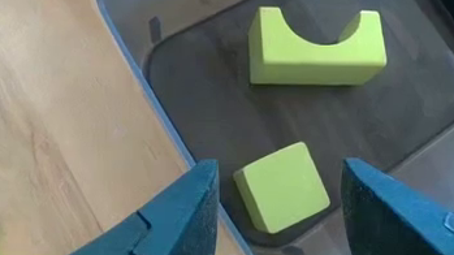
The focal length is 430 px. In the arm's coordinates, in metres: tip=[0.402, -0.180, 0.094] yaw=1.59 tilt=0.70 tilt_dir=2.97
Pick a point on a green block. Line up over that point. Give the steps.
Green block: pixel (281, 189)
Going straight down, the gripper lands at: (238, 207)
Offset right in the picture: about 0.016 m
Offset up in the picture: about 0.007 m
Picture right, in the arm's axes = (cos(yaw), sin(yaw)) = (cos(1.59), sin(1.59)) = (-0.019, 1.000)
Picture up, in the arm's axes = (-sin(yaw), cos(yaw)) = (-1.000, -0.019)
Move = offset right * picture right + offset up * picture up = 0.016 * (-0.019, 1.000) + 0.007 * (-1.000, -0.019) = (-0.007, 0.016) m
Target = tip + move = (0.402, -0.180) + (-0.007, 0.016) = (0.395, -0.164) m
Distance to move = sqrt((-0.007)^2 + 0.016^2) = 0.017 m
Already lined up (within 0.02 m)? 0.017 < 0.02, so yes
